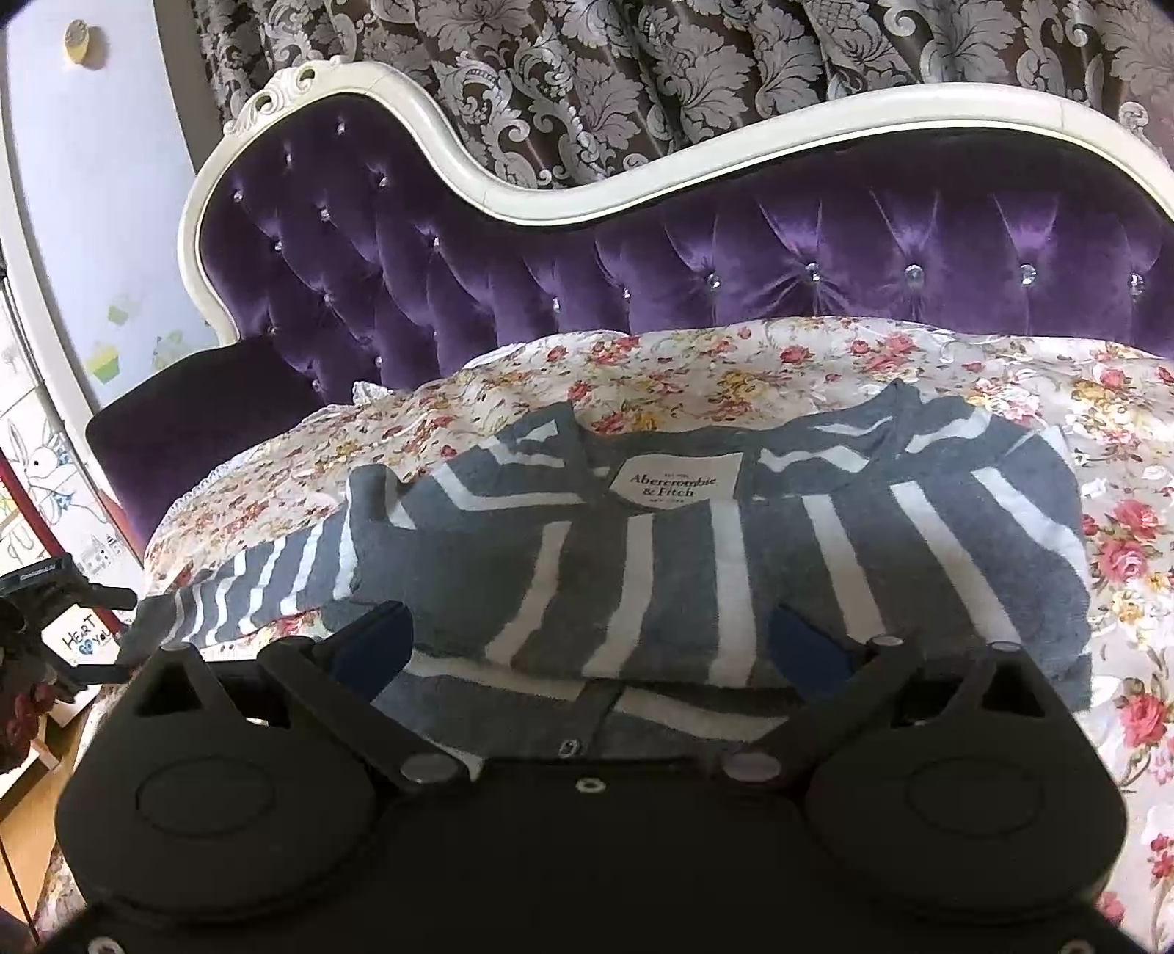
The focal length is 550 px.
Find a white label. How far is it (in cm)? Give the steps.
Location: (677, 478)
Endpoints: (612, 482), (736, 481)
Size in pixels = sqrt((736 - 612)^2 + (482 - 481)^2) = 124 px
Actual size: about 6.6 cm
Distance from the camera = focal length * actual size / size in pixels = 550 * 6.6 / 124 = 29.3 cm
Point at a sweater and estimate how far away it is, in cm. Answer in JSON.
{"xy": [734, 573], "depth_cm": 19.7}
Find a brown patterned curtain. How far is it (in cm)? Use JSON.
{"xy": [588, 74], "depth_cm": 42.9}
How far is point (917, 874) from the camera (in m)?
0.04
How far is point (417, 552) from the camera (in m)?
0.27
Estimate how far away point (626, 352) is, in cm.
48.5
